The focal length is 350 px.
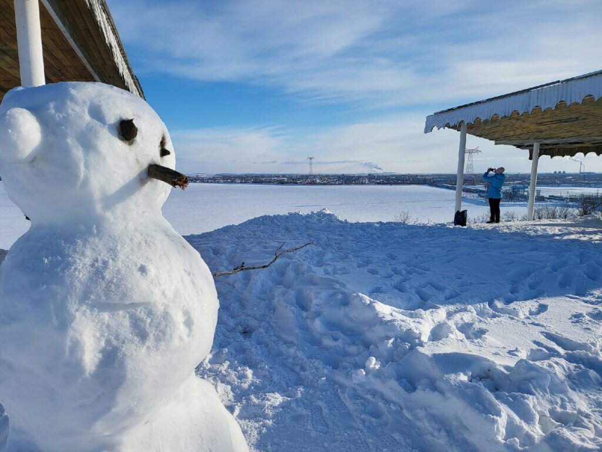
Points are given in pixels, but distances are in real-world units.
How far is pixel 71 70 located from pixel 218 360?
4133 mm

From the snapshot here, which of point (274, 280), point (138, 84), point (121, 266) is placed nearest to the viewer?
point (121, 266)

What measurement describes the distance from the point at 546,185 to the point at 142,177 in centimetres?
6695

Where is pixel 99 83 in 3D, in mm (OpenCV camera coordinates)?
(-610, -431, 1052)

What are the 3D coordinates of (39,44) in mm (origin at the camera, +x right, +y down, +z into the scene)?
(-1954, -1353, 2599)

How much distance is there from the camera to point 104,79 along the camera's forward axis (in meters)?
4.42

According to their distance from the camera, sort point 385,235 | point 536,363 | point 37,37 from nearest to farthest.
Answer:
point 536,363 → point 37,37 → point 385,235

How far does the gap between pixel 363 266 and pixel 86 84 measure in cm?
400

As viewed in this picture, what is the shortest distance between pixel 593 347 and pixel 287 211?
39.2 feet

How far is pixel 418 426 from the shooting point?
1936 mm

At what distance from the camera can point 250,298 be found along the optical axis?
3.79 meters

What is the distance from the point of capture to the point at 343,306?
3180 millimetres

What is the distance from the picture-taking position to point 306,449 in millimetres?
1839

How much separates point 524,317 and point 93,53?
4922mm

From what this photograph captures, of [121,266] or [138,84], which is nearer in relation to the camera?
[121,266]

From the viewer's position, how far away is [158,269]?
3.09 ft

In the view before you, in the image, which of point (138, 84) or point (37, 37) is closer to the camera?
point (37, 37)

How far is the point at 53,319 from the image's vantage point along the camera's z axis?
82 centimetres

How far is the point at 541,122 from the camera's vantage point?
7573mm

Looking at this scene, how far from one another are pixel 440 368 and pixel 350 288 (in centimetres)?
152

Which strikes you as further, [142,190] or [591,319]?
[591,319]

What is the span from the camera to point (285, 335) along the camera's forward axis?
9.97 feet

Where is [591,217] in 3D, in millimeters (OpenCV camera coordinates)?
(7516, -226, 9024)
